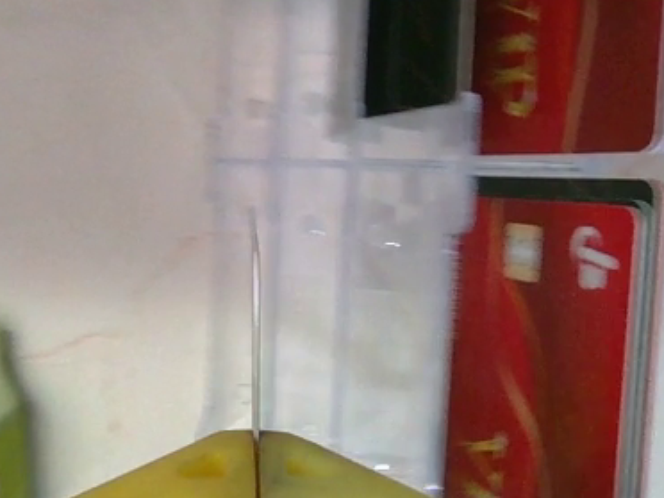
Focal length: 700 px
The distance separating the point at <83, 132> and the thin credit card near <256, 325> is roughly 95 millimeters.
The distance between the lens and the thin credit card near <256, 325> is 241 millimeters.
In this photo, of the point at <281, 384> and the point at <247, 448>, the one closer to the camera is the point at <247, 448>.
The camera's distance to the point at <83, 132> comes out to 249 millimeters.
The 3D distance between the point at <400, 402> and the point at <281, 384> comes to 41 millimeters.
